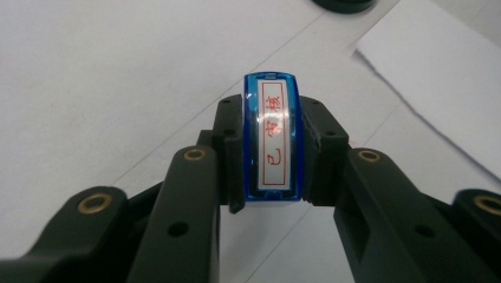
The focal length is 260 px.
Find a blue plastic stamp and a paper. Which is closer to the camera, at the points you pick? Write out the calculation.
Blue plastic stamp: at (272, 106), depth ≈ 10.2 cm
Paper: at (431, 57), depth ≈ 20.1 cm
Comparison: 10.2 < 20.1
Answer: blue plastic stamp
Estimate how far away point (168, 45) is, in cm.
18.3
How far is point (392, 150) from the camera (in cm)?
17.1
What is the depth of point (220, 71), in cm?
17.9
